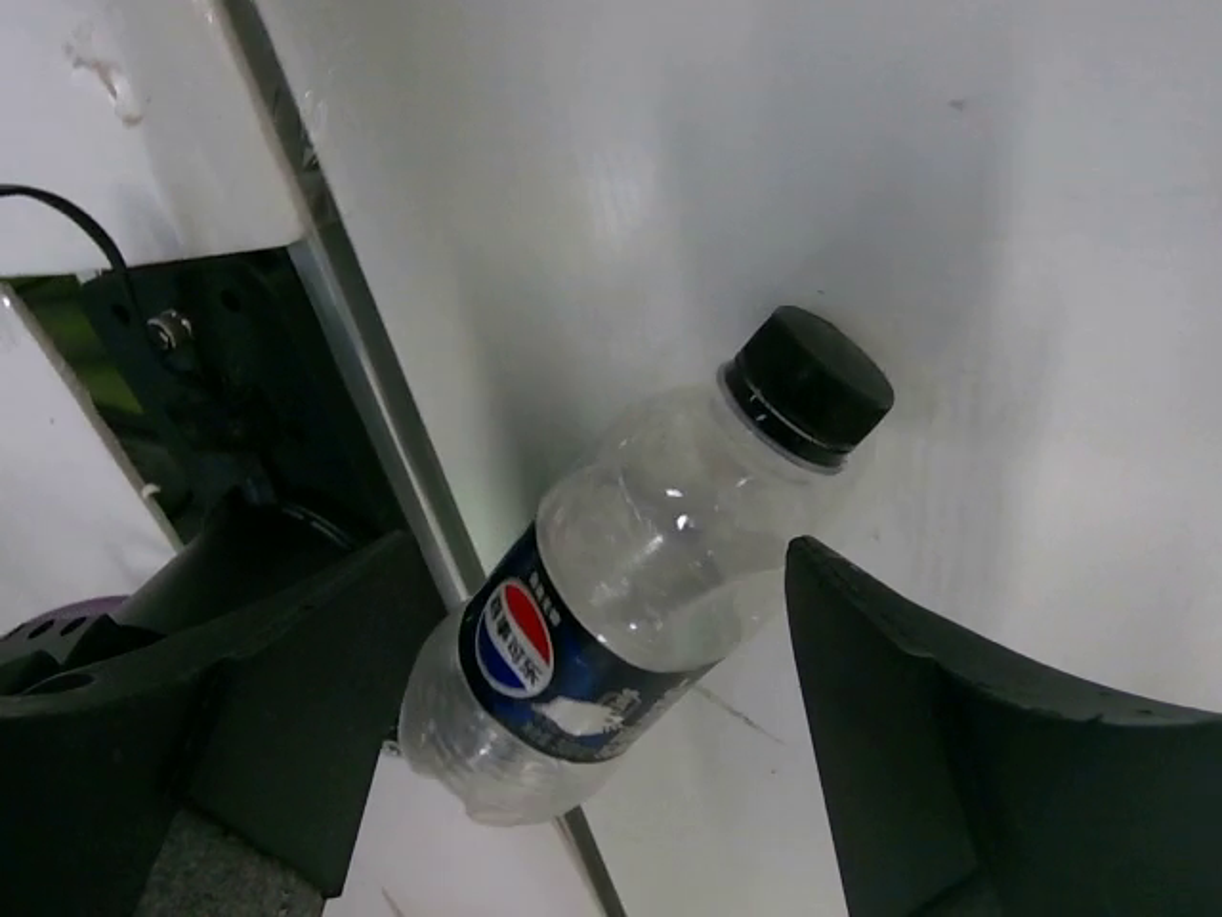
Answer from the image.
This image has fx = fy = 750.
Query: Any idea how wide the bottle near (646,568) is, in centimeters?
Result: 5.2 cm
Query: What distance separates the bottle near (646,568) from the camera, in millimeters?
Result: 150 mm
